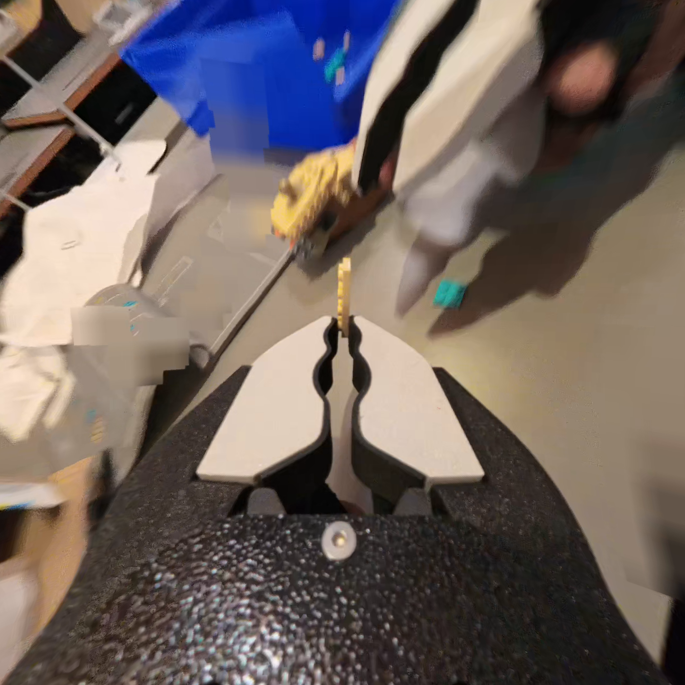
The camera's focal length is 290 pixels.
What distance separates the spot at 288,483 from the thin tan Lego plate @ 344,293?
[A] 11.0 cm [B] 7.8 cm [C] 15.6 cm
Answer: B
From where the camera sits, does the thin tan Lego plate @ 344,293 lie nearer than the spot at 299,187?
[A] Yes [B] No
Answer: A
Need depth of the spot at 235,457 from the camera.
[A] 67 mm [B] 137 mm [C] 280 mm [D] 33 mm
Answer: A
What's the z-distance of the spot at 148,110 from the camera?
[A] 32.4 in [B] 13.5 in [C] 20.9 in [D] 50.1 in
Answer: C
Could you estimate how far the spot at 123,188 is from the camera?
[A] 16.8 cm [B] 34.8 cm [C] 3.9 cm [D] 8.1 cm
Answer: B
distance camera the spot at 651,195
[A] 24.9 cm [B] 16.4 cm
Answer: B
